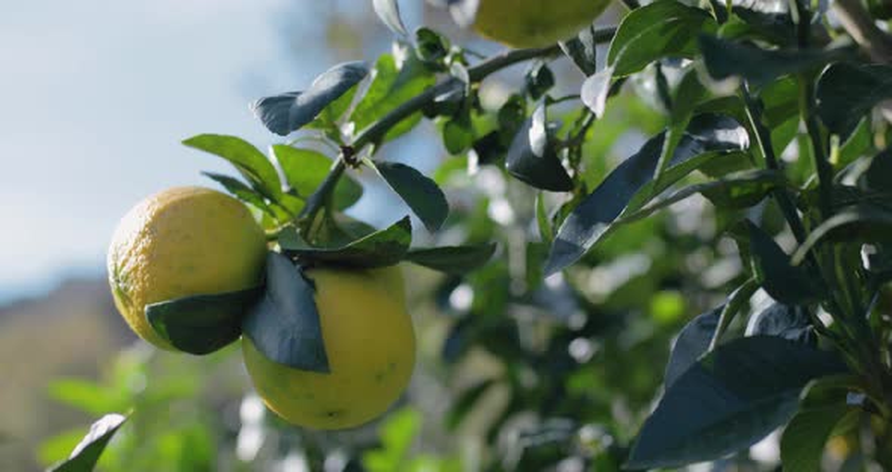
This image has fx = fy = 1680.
* **the fruit stem @ [418, 106] measured width:** 0.006 metres
* **approx. length of the green leaf @ [640, 180]:** 0.087 metres
* **the green leaf @ [640, 180] distance from viewpoint:** 0.624 metres
* **the yellow citrus fruit @ [349, 351] physical width:** 0.072 metres
* **the cluster of fruit @ [238, 260] span:** 0.127 metres
